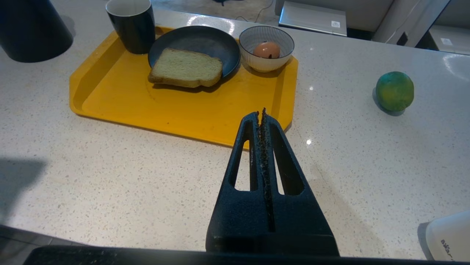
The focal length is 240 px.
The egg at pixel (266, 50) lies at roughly 0.50 meters from the camera.
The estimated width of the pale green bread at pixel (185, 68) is 0.14 meters.
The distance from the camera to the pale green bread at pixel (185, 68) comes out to 0.47 meters.
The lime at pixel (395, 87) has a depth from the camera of 0.43 meters.
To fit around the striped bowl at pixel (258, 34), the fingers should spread 0.11 meters.
